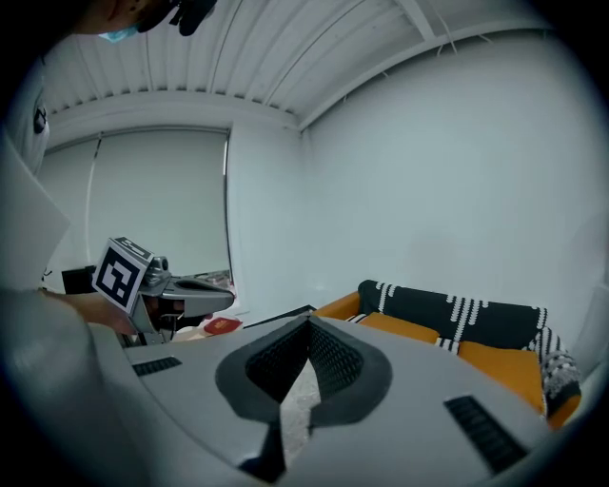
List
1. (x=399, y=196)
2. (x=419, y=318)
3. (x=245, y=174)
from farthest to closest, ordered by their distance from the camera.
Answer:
(x=245, y=174), (x=399, y=196), (x=419, y=318)

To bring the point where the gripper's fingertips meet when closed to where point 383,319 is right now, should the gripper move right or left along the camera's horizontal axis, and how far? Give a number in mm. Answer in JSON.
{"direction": "right", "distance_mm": 546}

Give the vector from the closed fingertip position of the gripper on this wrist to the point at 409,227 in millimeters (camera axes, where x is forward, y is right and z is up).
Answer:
(851, 783, 175)

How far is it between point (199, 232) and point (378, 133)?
78.01 inches

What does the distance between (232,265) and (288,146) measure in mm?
1611

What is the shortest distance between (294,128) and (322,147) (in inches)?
21.10

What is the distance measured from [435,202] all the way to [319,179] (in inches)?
49.55

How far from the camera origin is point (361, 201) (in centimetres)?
126.6

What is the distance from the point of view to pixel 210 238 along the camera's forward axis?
4.447ft

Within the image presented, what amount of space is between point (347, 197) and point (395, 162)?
1.802 ft

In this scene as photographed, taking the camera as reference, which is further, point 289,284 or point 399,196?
point 289,284

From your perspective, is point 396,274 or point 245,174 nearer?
point 396,274

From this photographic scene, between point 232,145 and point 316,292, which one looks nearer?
point 232,145

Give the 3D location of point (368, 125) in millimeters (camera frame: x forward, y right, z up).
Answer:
(1075, 580, 1132)

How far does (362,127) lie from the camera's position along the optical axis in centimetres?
113.3

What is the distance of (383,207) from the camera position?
1107 mm

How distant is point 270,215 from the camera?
155.6cm

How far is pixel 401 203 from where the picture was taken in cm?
98.9

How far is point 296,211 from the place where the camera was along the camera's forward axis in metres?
1.75

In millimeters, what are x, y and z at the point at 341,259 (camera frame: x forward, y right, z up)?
(1502, 356, -165)

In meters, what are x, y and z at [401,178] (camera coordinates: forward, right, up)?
(0.956, 0.734, 0.516)

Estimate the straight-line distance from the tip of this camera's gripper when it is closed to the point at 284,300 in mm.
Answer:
1705

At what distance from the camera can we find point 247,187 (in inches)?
55.09

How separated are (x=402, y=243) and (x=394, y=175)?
55.7 cm

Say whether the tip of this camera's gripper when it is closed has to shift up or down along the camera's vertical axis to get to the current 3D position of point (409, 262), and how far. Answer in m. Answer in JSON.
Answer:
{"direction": "down", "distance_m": 0.089}

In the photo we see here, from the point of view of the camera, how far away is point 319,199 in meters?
1.69

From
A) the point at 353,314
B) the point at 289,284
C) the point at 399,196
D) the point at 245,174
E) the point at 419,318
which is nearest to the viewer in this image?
the point at 419,318
